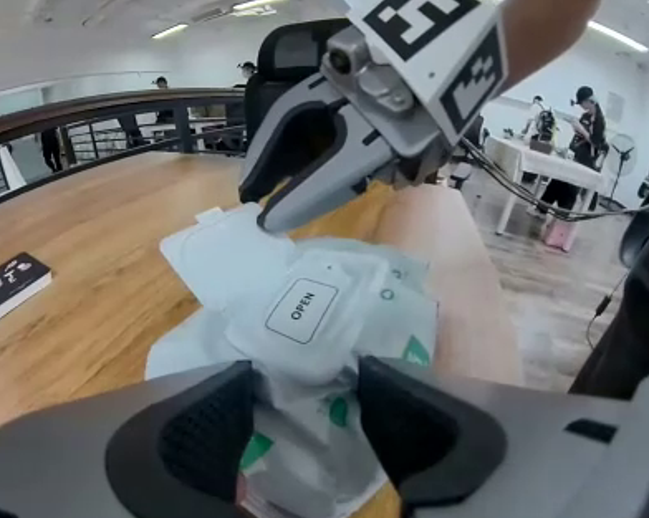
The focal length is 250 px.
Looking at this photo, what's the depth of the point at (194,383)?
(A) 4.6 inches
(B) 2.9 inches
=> B
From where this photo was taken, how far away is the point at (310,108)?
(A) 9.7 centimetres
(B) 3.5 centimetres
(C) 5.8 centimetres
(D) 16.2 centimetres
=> D
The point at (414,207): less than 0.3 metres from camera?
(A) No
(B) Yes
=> A
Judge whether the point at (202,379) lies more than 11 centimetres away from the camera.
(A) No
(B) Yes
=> A
